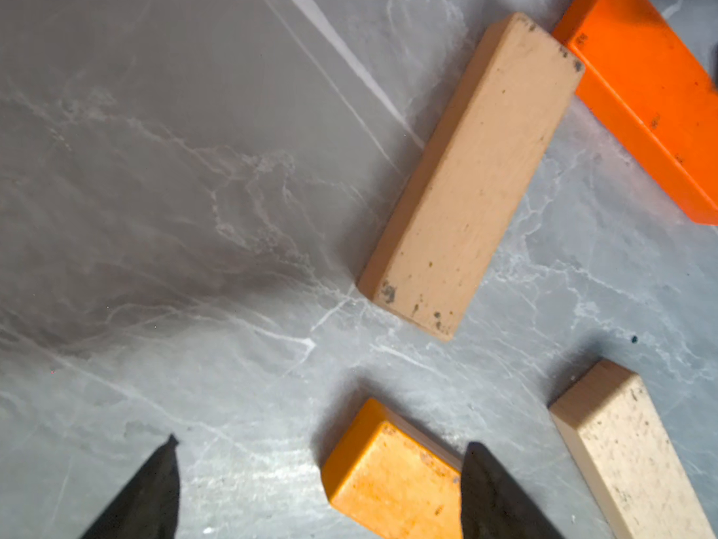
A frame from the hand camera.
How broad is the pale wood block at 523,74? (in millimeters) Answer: Around 32 millimeters.
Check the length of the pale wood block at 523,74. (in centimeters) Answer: Around 8.9 centimeters.
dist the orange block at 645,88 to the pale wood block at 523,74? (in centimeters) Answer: Around 4.4 centimeters.
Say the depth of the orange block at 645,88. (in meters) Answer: Around 0.138 meters.
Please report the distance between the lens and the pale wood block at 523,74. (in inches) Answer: Around 5.1 inches.
